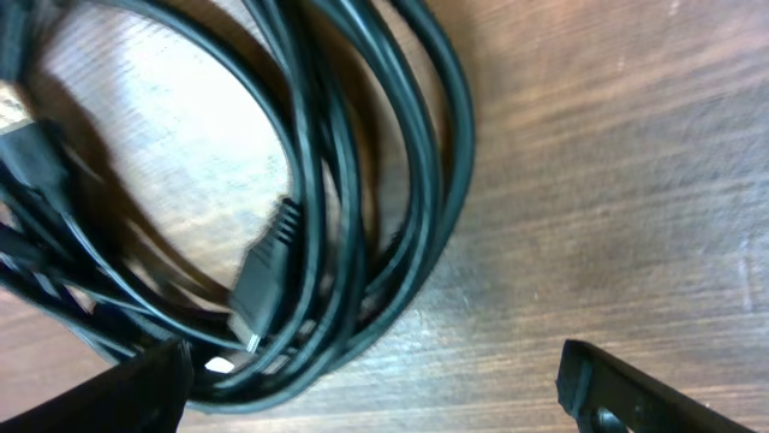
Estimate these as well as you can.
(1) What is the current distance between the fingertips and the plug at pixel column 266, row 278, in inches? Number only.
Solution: 1.6
